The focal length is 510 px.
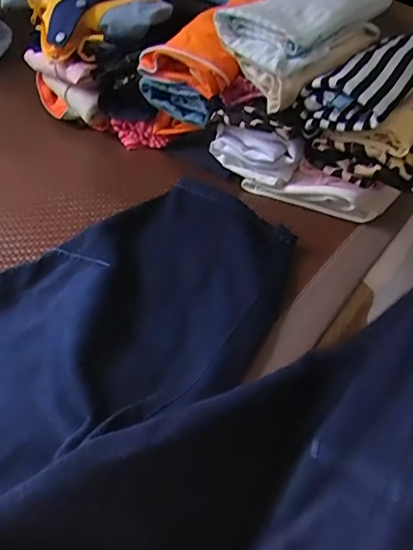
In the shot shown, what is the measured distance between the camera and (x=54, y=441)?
14.57 inches

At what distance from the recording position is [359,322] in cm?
54.4

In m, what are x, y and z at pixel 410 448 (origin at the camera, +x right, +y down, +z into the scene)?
(0.111, 0.094, 0.278)

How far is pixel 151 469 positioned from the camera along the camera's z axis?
33.9cm

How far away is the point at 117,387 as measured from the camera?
41.8cm

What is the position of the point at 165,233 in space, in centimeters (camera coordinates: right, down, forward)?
(-4.6, -4.6, 56.9)

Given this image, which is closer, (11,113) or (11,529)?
(11,529)

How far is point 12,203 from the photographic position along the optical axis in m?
0.662

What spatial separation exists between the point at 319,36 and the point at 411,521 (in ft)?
1.741

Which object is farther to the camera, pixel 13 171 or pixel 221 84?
pixel 13 171

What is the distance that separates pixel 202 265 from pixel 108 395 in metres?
0.180

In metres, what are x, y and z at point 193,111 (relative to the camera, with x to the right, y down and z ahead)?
(-0.018, -0.227, 0.704)

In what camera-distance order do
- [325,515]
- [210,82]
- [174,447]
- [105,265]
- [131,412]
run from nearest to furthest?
[325,515]
[174,447]
[131,412]
[105,265]
[210,82]

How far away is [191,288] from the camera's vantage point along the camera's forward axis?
51.4 centimetres

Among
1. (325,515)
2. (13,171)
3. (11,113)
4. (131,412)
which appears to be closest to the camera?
(325,515)

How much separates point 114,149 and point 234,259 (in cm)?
38.3

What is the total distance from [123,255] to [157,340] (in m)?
0.114

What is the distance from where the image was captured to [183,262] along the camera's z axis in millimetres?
539

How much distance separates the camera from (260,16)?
0.593 meters

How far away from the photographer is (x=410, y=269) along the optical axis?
60.5 centimetres

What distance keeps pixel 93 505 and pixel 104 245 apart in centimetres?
28.2

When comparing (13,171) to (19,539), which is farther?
(13,171)

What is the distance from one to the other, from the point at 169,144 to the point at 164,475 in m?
0.558
